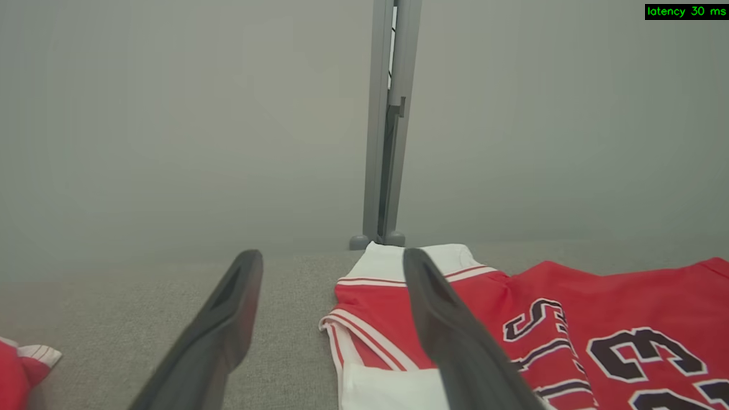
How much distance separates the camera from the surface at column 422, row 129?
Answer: 66.5 cm.
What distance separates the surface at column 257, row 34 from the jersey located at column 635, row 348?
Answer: 59.1 cm.
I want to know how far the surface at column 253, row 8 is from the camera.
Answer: 53.6 cm.
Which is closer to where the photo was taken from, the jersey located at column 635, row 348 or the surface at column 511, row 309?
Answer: The jersey located at column 635, row 348.
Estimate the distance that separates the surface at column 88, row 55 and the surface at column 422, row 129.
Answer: 55.3 cm.
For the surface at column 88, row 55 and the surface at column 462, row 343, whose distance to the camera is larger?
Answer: The surface at column 88, row 55.
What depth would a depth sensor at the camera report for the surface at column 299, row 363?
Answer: 24.7 cm.
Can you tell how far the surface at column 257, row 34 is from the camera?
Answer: 55.1 cm.
